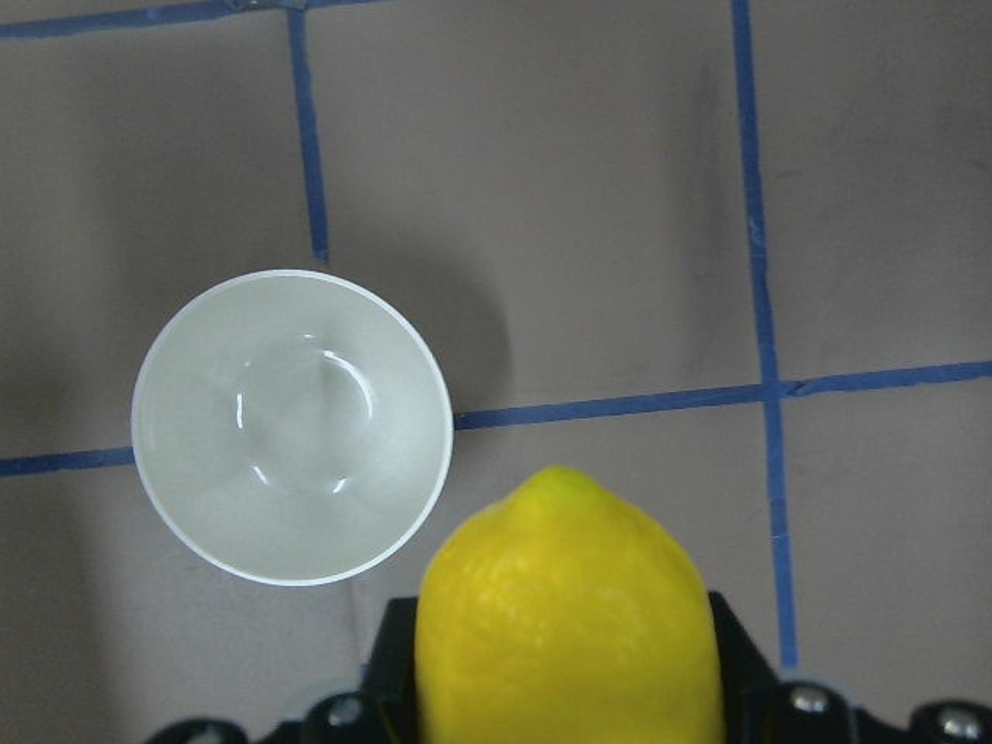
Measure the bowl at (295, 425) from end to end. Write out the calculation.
True span: about 15.1 cm
Edges: (132, 427), (451, 427)
Apparent span = 451 - 132 = 319 px
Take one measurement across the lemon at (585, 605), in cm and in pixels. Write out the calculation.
True span: about 5.5 cm
Edges: (419, 605), (709, 605)
Apparent span = 709 - 419 = 290 px
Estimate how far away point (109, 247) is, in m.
0.402
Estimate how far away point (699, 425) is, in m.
0.412
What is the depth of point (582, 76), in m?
0.396
